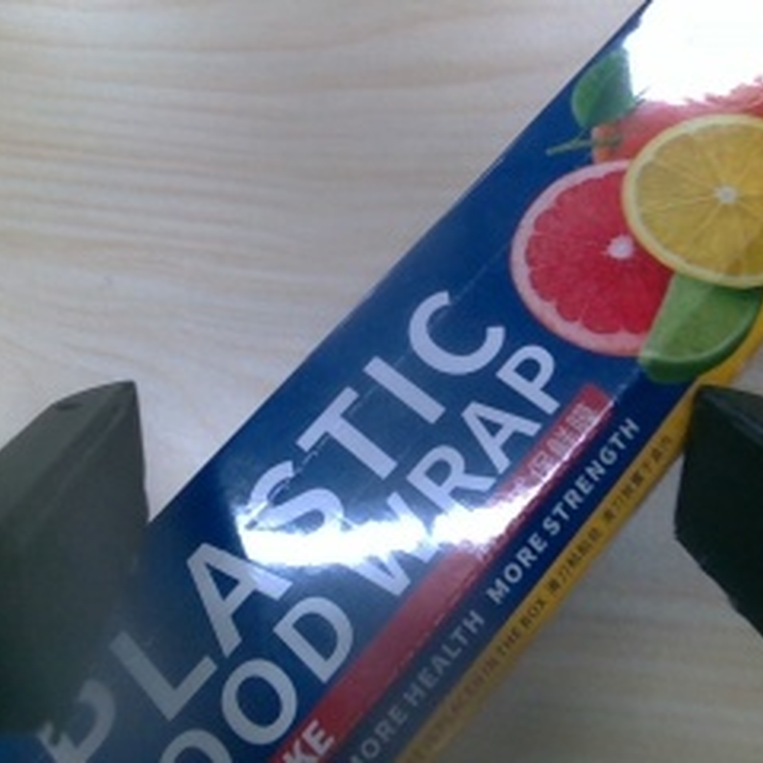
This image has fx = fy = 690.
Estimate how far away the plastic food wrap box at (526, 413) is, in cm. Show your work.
Physical size ≈ 4.3 cm
Endpoints: (384, 281), (631, 510)
Size in pixels = sqrt((631 - 384)^2 + (510 - 281)^2) = 337 px
Depth = focal length * physical size / size in pixels = 690 * 4.3 / 337 = 8.8 cm
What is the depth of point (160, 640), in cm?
8.4
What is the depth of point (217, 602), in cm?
8.4
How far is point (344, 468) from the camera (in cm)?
8.7
